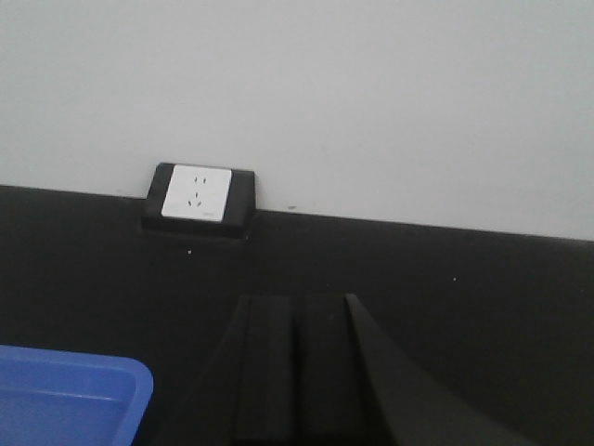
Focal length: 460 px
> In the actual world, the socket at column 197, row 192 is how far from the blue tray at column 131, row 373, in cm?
Around 30.5 centimetres
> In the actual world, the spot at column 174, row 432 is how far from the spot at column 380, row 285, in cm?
Around 52.6 centimetres
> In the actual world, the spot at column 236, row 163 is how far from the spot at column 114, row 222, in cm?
Around 19.5 centimetres
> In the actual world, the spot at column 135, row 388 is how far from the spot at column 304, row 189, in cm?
Around 38.7 centimetres
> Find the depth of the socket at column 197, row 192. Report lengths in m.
Around 0.661 metres
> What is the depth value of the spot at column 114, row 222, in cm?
Around 66.9 centimetres
